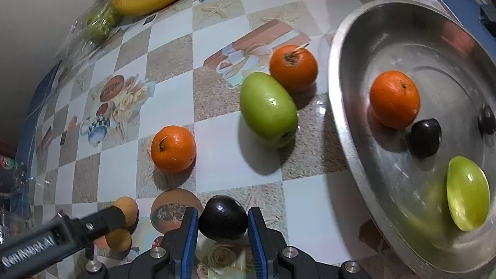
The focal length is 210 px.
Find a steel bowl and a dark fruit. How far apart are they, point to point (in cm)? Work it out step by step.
Steel bowl: at (388, 163), depth ≈ 11.0 cm
Dark fruit: at (224, 219), depth ≈ 11.0 cm
Offset in the image plane ≈ 11.6 cm
Depth offset = 11.0 - 11.0 = 0.0 cm
Distance = √(offset in the image plane² + depth offset²) = √(11.6² + 0.0²) = 11.6 cm
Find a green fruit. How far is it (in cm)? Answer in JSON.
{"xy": [268, 109], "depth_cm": 12.0}
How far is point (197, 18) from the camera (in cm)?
22.0
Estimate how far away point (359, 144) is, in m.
0.10
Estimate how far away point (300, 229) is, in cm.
12.6
